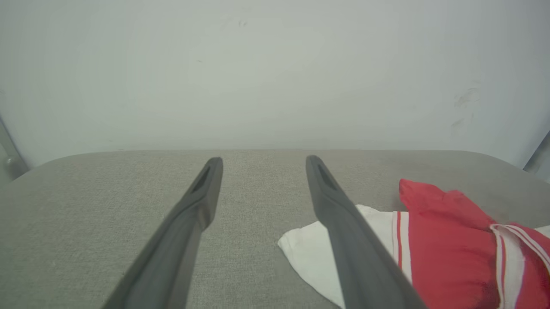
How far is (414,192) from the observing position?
0.281 meters

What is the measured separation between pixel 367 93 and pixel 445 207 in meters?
0.452

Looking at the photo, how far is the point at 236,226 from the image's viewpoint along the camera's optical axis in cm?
25.8

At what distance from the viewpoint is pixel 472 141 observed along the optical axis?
0.772m

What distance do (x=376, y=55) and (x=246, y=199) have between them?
54.5 cm

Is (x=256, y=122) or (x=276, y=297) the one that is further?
(x=256, y=122)

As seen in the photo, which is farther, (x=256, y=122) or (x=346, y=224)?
(x=256, y=122)

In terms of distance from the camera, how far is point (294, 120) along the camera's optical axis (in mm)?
633

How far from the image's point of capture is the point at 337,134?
2.220 feet

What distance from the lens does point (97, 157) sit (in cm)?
40.3

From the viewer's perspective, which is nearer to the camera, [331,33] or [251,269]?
[251,269]

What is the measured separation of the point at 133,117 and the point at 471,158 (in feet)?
2.909

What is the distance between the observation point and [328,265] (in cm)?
22.0

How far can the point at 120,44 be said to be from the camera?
1.594ft

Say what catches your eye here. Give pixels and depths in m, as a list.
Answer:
- white sleeve (310, 253): 0.231 m

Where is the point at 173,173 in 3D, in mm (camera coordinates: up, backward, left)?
(-43, -356, 170)

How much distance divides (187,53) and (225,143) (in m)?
0.262

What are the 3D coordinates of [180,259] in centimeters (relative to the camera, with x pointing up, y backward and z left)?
(-3.4, -6.2, 2.8)
